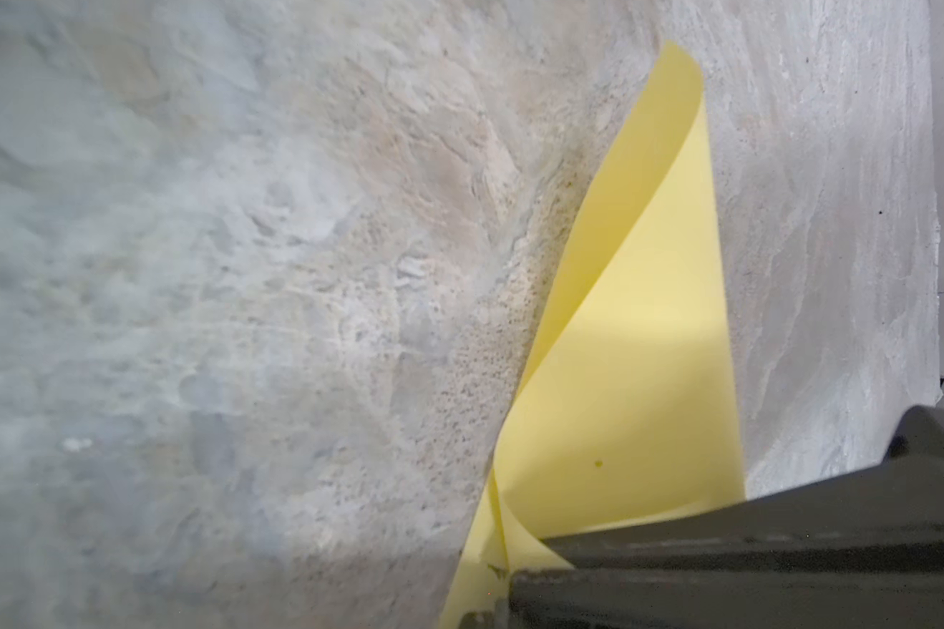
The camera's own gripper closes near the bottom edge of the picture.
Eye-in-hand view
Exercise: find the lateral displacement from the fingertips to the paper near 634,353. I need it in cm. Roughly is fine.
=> right by 3 centimeters
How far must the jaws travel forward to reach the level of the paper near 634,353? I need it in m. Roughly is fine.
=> about 0.04 meters
